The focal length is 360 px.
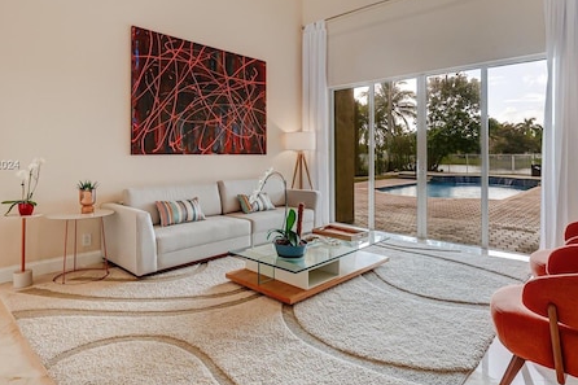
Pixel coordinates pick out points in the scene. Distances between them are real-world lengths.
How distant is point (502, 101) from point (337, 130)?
2469 millimetres

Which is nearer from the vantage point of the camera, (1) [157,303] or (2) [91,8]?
(1) [157,303]

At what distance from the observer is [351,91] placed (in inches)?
240

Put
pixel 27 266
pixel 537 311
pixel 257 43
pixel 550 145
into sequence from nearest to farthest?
pixel 537 311 < pixel 27 266 < pixel 550 145 < pixel 257 43

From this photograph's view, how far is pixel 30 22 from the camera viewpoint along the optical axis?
11.0 feet

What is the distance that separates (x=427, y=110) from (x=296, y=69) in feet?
7.76

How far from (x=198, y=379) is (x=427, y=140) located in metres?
4.41

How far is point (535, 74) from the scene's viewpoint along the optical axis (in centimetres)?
442

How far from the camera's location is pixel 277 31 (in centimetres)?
592

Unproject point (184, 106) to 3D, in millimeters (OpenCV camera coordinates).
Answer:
(-1388, -1139, 4658)

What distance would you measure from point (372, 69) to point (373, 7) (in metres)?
0.94

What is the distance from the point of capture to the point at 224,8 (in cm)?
509

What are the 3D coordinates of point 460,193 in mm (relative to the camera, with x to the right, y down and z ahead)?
(2308, -1, 5074)

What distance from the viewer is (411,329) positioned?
2.60m

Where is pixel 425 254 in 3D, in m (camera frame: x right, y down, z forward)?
(1.59, 0.71, 4.43)

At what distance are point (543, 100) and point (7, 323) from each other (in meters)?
5.65

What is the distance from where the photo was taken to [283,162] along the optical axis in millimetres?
6217

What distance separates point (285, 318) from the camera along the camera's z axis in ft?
9.01

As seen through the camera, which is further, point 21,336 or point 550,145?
point 550,145

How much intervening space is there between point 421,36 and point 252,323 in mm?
4463

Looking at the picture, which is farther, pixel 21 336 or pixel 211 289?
pixel 211 289

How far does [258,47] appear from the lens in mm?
5618

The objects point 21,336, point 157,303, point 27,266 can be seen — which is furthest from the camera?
point 27,266
